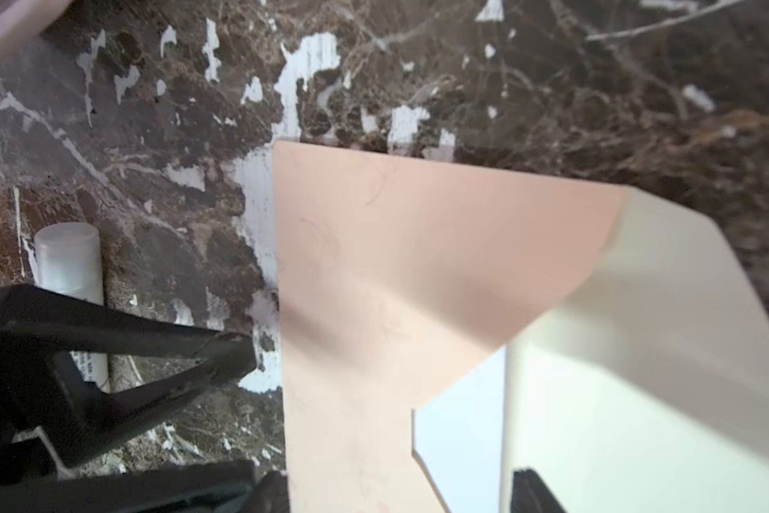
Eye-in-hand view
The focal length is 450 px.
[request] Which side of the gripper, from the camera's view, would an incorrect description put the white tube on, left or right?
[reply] Right.
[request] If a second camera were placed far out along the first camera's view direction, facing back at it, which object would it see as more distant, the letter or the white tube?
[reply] The letter.
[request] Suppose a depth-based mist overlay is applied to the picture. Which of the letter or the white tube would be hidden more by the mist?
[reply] The white tube.
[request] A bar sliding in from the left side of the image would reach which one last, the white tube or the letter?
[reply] The letter.
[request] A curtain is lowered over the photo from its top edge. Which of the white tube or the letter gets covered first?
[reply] The white tube.
